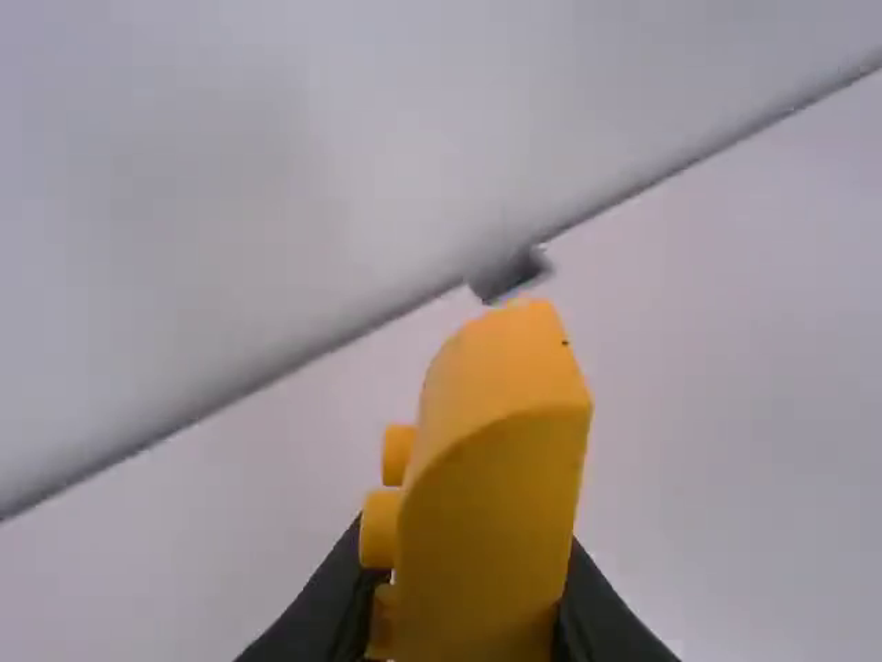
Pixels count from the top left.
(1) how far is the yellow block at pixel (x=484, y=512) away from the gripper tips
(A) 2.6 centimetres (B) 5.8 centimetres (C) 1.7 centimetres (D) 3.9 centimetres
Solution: D
